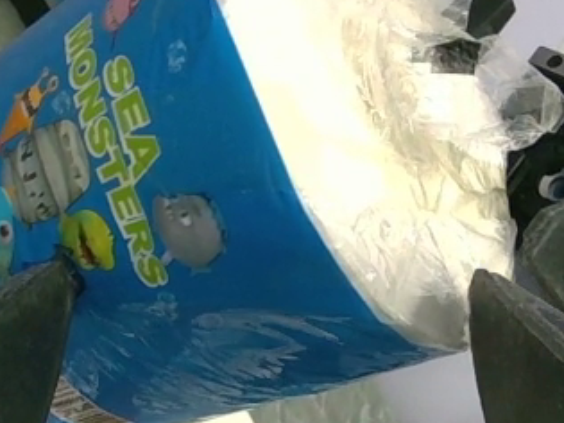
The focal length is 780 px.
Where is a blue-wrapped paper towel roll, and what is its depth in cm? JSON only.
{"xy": [212, 138], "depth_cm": 12.4}
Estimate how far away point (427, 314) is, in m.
0.134
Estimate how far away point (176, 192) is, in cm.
13.0
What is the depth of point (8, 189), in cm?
15.1
